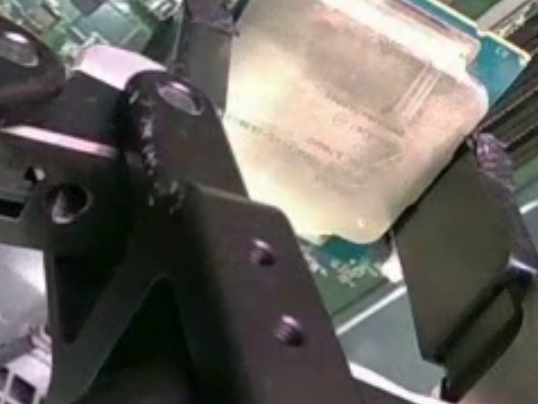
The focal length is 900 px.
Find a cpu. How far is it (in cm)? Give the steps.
Position in the image: (346, 111)
Edge pixels: (230, 34), (445, 163)
Apparent span = √((445 - 230)² + (163 - 34)²) = 251 px
True span ≈ 4.2 cm
Depth = focal length · true span / apparent span = 900 · 4.2 / 251 = 15.1 cm
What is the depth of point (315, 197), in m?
0.15
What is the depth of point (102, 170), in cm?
10.5
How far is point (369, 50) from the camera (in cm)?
13.7
